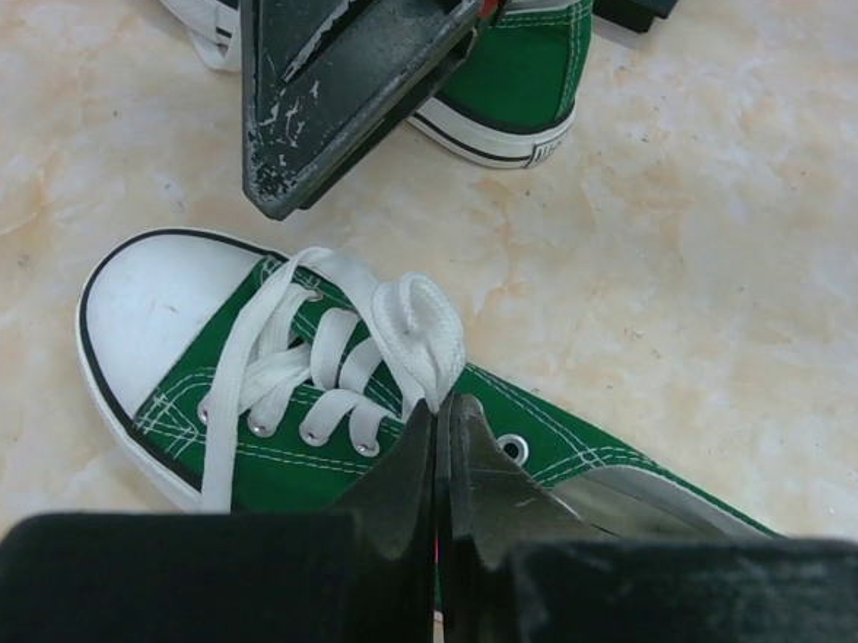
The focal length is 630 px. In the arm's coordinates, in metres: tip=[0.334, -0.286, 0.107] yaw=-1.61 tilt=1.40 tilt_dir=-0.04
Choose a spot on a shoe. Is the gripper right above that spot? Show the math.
Shoe: pixel (499, 114)
Where the gripper would land: (440, 509)
Offset right in the image ≈ 0.025 m
Offset up in the image ≈ 0.164 m
Image right, in the arm's axes = (cos(yaw), sin(yaw)) = (cos(-1.61), sin(-1.61)) = (-0.039, -0.999)
Image up, in the arm's axes = (-sin(yaw), cos(yaw)) = (0.999, -0.039)
Move = offset right × image right + offset up × image up = 0.025 × (-0.039, -0.999) + 0.164 × (0.999, -0.039) = (0.163, -0.031) m
New position = tip + move = (0.334, -0.286) + (0.163, -0.031) = (0.497, -0.317) m
Length of the move = √(0.163² + (-0.031)²) = 0.166 m
Lined up (within 0.02 m)? 0.166 ≥ 0.02, so no
